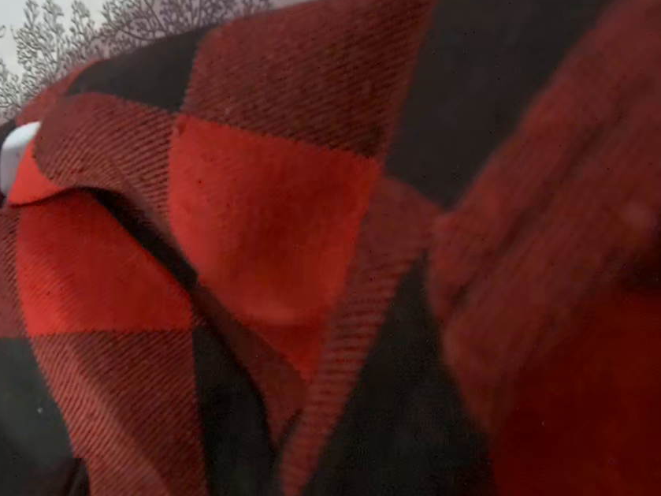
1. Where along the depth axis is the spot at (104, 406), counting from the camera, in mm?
About 97 millimetres
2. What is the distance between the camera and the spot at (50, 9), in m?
About 0.127 metres
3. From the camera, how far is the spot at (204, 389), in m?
About 0.100 metres
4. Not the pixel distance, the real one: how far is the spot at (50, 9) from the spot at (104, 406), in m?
About 0.098 metres
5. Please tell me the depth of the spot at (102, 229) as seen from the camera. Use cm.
About 11.1 centimetres
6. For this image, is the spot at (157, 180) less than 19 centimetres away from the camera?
Yes
